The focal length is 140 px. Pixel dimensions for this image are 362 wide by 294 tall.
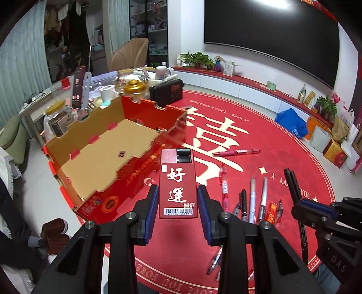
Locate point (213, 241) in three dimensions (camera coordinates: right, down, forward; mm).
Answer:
(20, 49, 65)

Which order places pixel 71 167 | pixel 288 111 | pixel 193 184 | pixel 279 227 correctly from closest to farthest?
1. pixel 193 184
2. pixel 279 227
3. pixel 71 167
4. pixel 288 111

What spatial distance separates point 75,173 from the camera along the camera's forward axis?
282 millimetres

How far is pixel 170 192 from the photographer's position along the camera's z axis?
0.381 feet

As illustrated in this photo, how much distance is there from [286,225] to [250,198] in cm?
10.7

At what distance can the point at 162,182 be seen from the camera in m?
0.12

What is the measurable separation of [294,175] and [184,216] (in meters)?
0.13

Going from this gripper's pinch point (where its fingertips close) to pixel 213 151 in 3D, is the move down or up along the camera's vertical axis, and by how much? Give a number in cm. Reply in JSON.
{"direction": "up", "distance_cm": 4.2}

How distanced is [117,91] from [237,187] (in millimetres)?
546

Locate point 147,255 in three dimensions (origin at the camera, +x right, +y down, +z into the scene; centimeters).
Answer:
(-4.8, 16.0, 17.3)

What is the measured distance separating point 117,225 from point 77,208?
12.2 centimetres

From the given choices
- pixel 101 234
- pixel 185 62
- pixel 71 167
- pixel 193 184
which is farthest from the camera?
pixel 185 62

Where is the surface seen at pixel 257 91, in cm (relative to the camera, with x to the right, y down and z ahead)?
(94.0, -74.8, 132.0)

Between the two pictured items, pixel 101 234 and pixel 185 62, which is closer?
pixel 101 234

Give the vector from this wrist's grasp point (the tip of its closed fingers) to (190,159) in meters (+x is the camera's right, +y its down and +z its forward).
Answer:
(0.013, -0.030, 0.004)

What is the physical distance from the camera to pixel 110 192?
185mm

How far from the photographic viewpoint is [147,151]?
0.749 feet

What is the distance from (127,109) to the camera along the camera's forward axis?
414mm

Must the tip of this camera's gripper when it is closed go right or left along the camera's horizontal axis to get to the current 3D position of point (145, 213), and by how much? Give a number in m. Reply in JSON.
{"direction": "left", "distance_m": 0.021}

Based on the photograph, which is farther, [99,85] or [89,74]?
[99,85]

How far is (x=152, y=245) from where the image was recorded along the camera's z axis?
7.36 inches

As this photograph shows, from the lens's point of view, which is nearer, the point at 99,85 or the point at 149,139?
the point at 149,139

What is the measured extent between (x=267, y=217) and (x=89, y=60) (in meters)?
4.28

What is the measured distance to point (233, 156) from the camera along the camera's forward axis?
0.33m

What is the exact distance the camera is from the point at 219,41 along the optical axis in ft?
4.34

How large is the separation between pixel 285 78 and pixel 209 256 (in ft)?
6.69

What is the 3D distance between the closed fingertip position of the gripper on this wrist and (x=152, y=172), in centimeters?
17.1
